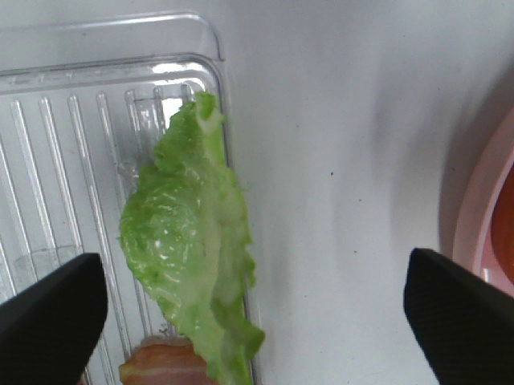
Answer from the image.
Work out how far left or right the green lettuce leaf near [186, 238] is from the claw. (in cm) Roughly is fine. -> 3 cm left, approximately.
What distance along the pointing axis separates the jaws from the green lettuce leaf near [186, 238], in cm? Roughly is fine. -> Approx. 4 cm.
